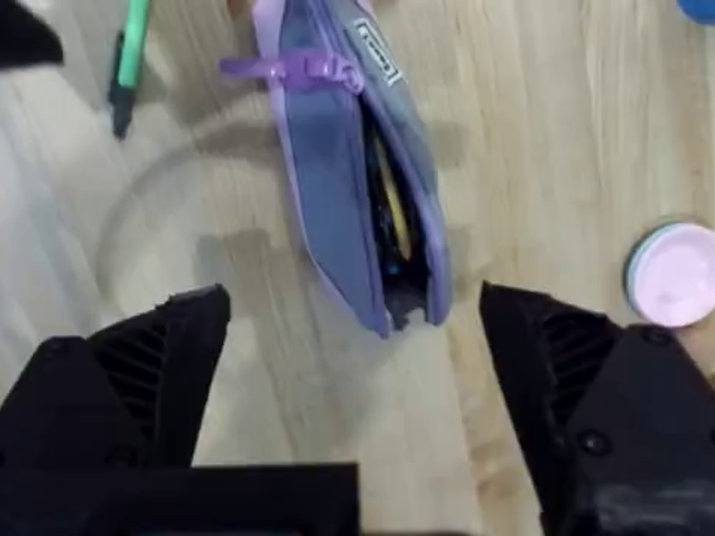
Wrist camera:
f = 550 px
Q: In this picture, how far from the camera is the surface at (411, 460)?
A: 44.2 centimetres from the camera.
Q: Am I right that the surface at (395, 267) is closer to the camera than the surface at (663, 255), or not?
A: Yes.
Q: Say which is nearer to the lens: the pink round lid @ (678, 276) or the surface at (393, 157).
A: The surface at (393, 157).
Q: What's the z-distance of the surface at (280, 73) from the camera?
A: It's about 27.1 centimetres away.
Q: Guess how far the surface at (262, 313) is from the lens.
A: 39.1 centimetres.
Q: What is the Euclidean distance between the surface at (262, 313) and the pink round lid @ (678, 276)?
A: 31.8 centimetres or so.
